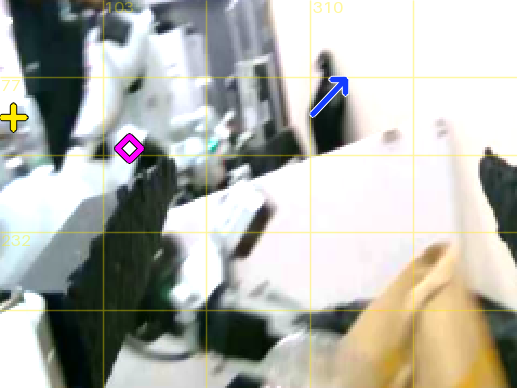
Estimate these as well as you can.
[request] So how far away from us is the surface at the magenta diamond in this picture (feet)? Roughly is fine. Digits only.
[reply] 1
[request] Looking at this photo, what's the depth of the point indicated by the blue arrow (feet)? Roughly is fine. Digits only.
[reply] 4
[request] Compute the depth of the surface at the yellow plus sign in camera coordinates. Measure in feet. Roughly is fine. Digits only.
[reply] 8
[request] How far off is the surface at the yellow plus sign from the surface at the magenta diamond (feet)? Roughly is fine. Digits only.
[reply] 8
